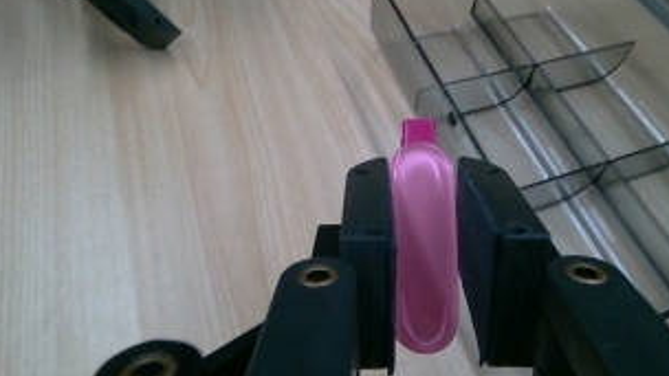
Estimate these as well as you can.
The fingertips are 9 centimeters off the tabletop.
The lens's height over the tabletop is 18 centimeters.
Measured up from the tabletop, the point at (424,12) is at 2 centimeters.
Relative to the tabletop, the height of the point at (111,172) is 0 centimeters.
